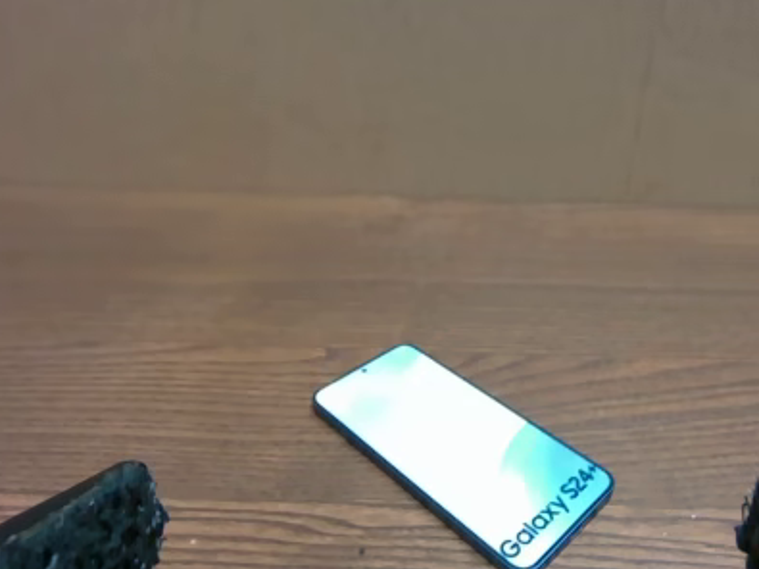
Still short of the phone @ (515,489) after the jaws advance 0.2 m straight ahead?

No.

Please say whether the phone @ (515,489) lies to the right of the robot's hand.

Yes.

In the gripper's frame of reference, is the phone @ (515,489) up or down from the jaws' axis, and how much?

Down 0.150 m.

